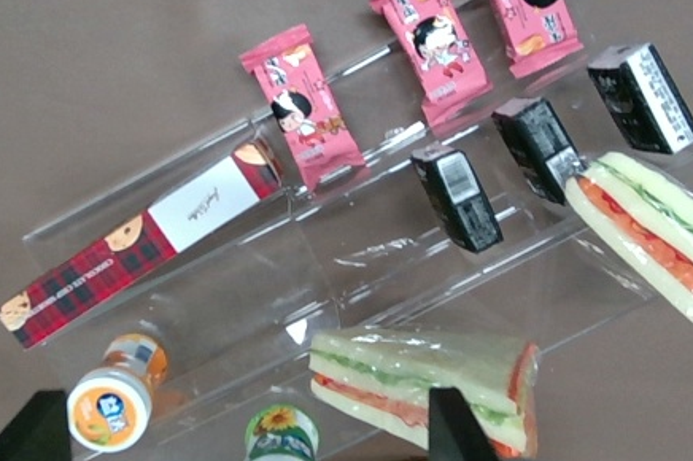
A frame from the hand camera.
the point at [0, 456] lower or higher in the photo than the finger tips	Lower.
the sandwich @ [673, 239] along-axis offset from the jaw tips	19.6 cm.
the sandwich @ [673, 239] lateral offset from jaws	22.7 cm to the right.
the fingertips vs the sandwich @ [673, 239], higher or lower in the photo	Lower.
